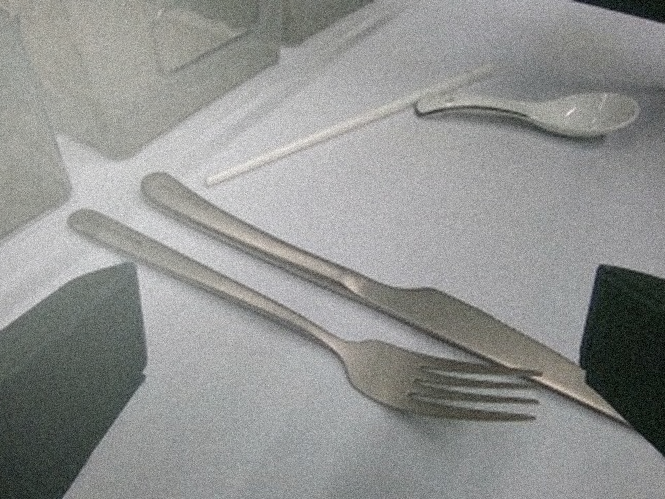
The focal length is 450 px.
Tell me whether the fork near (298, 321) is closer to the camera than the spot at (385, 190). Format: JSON {"answer": true}
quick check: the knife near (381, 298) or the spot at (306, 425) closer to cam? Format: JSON {"answer": "spot at (306, 425)"}
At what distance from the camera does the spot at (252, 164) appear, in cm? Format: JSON {"answer_cm": 23.1}
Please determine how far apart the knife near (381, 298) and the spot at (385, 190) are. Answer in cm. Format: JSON {"answer_cm": 7.3}
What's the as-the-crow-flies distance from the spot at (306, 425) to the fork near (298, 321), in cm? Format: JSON {"answer_cm": 3.8}
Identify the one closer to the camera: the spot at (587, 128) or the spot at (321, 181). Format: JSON {"answer": "spot at (321, 181)"}
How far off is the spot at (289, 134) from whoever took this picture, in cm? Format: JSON {"answer_cm": 25.8}
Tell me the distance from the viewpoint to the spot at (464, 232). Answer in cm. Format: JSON {"answer_cm": 22.0}
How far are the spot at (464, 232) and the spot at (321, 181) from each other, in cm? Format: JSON {"answer_cm": 7.5}
